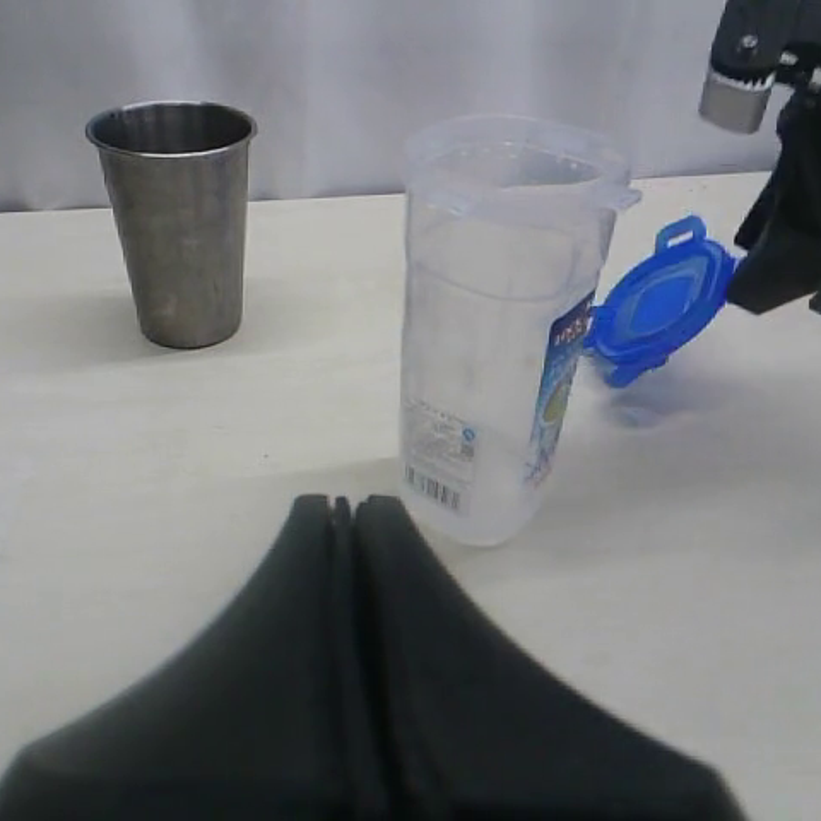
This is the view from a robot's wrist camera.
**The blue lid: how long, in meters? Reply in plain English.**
Along its longest axis, the blue lid measures 0.092 meters.

